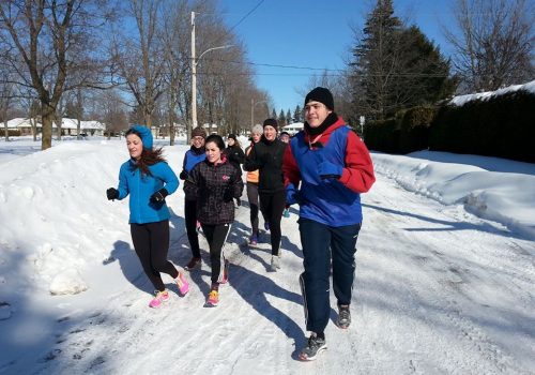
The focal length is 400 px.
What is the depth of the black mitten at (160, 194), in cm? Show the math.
Endpoints: (151, 195), (167, 195)
Actual size ≈ 16.4 cm
Apparent size = 167 - 151 = 16 px
Depth = focal length * actual size / apparent size = 400 * 16.4 / 16 = 410.0 cm
